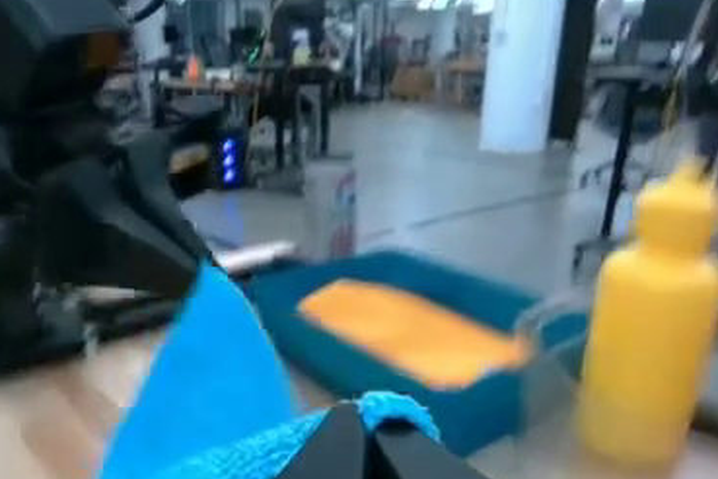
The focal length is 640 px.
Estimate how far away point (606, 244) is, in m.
3.622
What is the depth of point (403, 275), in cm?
66.0
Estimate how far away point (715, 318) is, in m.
0.389
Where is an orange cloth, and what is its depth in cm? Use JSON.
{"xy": [419, 337], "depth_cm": 55.1}
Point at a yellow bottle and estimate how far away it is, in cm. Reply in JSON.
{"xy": [662, 275], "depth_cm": 38.2}
